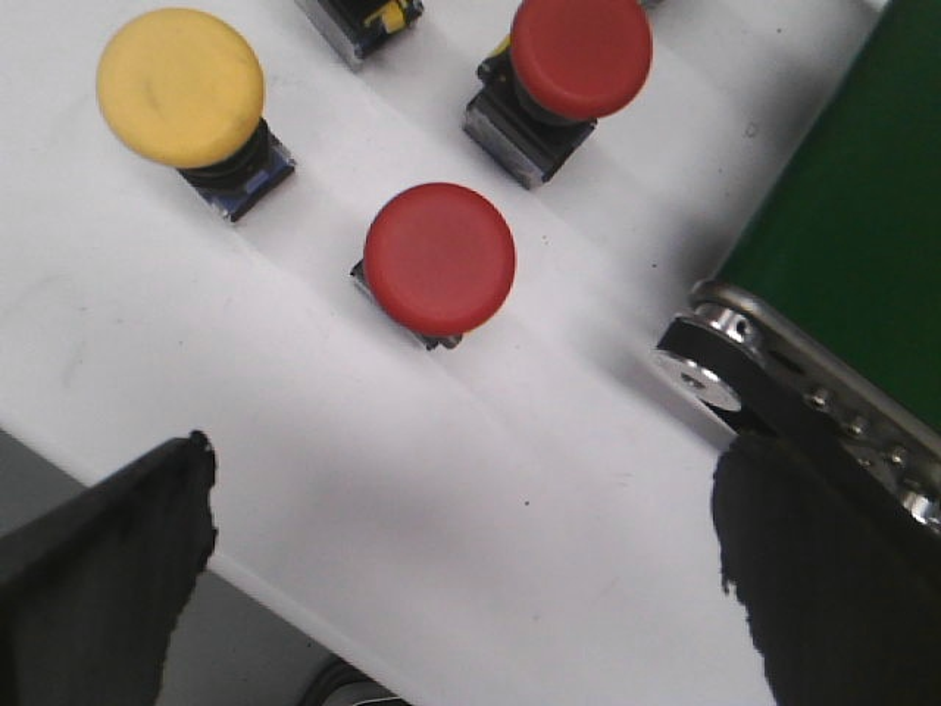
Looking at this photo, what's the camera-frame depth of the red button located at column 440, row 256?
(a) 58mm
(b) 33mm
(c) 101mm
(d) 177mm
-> d
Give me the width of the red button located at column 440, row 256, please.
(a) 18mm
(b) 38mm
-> b
